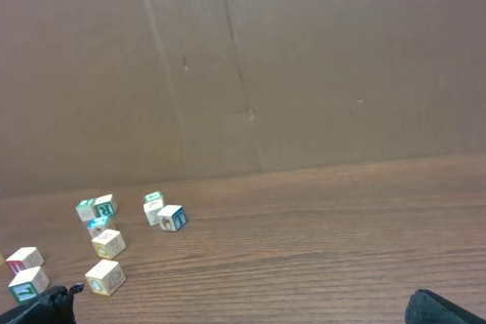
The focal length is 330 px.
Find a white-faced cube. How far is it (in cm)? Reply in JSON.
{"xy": [172, 219], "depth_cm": 50.7}
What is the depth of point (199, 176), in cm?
70.0
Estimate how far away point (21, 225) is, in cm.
67.0
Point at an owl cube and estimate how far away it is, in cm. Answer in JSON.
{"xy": [106, 277], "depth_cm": 40.1}
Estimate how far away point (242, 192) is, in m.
0.59
